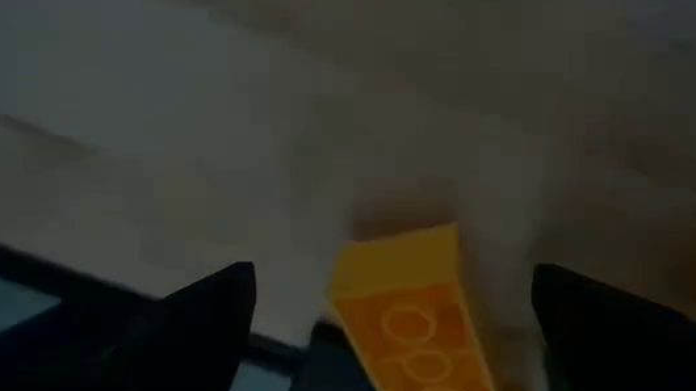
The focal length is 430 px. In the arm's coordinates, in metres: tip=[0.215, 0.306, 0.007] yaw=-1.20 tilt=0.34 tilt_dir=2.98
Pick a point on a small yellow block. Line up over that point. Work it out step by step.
Small yellow block: at (398, 290)
Spot straight below the gripper: (399, 277)
Offset right in the picture ≈ 0.000 m
Offset up in the picture ≈ 0.009 m, after correcting for the viewing angle (in raw pixels, the point is below the landing spot)
Picture right, in the arm's axes = (cos(yaw), sin(yaw)) = (cos(-1.20), sin(-1.20)) = (0.362, -0.932)
Picture up, in the arm's axes = (-sin(yaw), cos(yaw)) = (0.932, 0.362)
Move = offset right × picture right + offset up × picture up = 0.000 × (0.362, -0.932) + 0.009 × (0.932, 0.362) = (0.008, 0.003) m
New position = tip + move = (0.215, 0.306) + (0.008, 0.003) = (0.223, 0.309) m
Length of the move = √(0.008² + 0.003²) = 0.009 m
Lined up before moving (within 0.02 m)? 0.009 < 0.02, so yes
